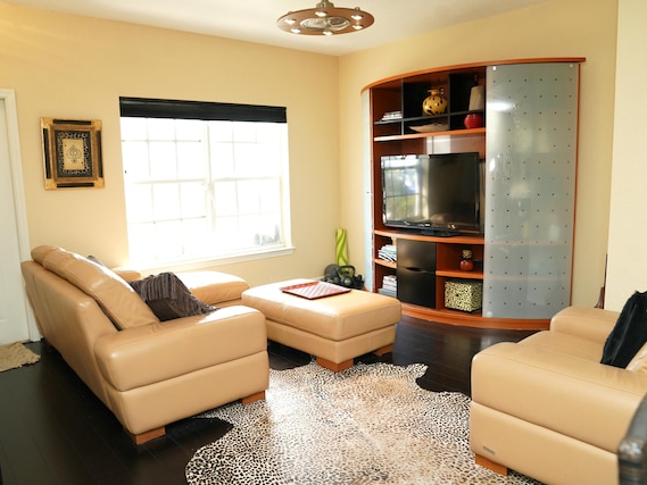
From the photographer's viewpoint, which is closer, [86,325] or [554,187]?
[86,325]

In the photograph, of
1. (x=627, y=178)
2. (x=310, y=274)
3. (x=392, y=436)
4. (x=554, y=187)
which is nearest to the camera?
(x=392, y=436)

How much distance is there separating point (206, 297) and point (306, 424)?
1760mm

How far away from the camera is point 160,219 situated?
520 cm

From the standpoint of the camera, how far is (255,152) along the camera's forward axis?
587 centimetres

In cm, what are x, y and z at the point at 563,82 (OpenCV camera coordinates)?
(195, -130, 422)

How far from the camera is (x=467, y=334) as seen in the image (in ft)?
14.2

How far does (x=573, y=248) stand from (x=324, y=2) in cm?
285

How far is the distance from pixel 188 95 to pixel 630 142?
152 inches

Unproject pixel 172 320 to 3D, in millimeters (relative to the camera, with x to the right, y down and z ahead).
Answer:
(-839, 435, 2863)

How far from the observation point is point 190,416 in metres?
2.82

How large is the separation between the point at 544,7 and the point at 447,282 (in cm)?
255

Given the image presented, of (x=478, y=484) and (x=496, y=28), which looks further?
(x=496, y=28)

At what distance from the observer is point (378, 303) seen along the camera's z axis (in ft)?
12.1

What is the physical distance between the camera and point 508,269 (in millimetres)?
4439

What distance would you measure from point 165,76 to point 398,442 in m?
4.01

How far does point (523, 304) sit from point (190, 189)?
3413mm

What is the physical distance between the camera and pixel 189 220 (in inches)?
212

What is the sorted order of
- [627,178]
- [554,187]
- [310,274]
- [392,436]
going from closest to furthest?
[392,436] → [627,178] → [554,187] → [310,274]

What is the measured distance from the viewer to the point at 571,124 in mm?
4246

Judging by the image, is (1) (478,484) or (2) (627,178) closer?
(1) (478,484)

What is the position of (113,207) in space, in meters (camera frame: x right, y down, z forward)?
(-1.94, -0.33, 4.77)

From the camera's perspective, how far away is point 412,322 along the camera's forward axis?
15.6 ft
